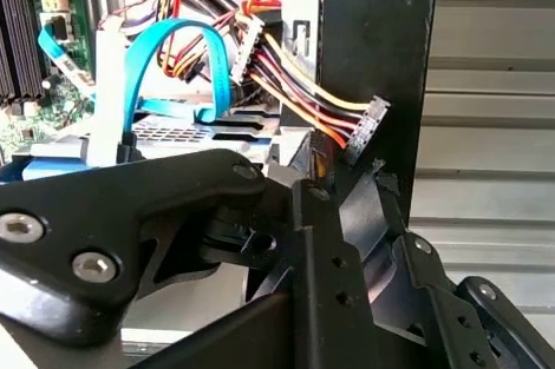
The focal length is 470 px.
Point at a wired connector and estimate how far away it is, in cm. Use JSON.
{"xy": [376, 111], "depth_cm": 14.4}
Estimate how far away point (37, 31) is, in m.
0.301
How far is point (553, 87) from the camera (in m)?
0.323
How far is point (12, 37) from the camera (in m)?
0.299
